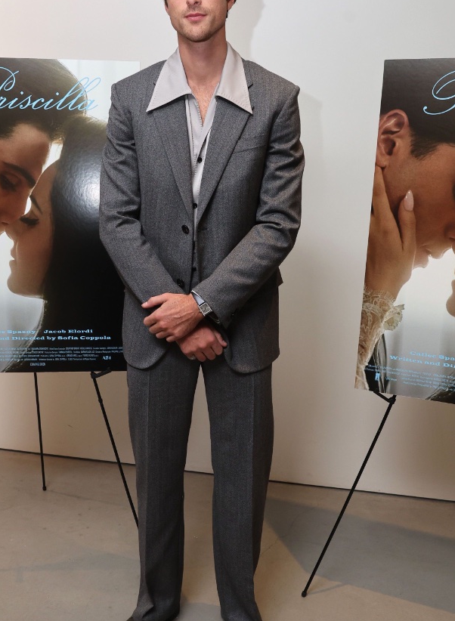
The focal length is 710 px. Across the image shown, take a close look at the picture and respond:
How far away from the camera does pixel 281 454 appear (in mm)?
3150

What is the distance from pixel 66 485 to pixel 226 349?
152 cm

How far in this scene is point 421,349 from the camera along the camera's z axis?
2.11 meters

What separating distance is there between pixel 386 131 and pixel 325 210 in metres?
0.86

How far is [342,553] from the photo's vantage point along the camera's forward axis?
8.58 feet

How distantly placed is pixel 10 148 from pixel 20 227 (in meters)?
0.25

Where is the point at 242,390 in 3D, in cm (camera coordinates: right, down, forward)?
(4, 21, 190)

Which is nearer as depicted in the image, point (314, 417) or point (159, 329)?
point (159, 329)

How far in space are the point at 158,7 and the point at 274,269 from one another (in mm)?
1489

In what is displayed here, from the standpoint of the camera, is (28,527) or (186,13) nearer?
(186,13)

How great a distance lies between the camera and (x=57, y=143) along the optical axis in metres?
2.21

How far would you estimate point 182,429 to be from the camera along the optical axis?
1.96 m

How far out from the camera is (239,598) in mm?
2040

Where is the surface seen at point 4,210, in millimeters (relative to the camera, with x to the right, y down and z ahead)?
(-704, -317, 2221)

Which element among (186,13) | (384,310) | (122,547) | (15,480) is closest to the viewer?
(186,13)

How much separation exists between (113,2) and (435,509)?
8.07 ft

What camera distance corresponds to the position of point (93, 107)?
7.27ft

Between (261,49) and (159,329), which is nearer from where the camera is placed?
(159,329)

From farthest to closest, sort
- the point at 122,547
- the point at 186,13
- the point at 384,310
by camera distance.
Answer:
1. the point at 122,547
2. the point at 384,310
3. the point at 186,13

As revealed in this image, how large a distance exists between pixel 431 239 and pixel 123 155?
2.93 ft

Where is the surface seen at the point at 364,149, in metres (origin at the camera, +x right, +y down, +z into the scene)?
(0.54, -0.63, 2.79)

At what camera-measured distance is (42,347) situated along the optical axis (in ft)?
7.55

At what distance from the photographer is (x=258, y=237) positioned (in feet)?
5.91
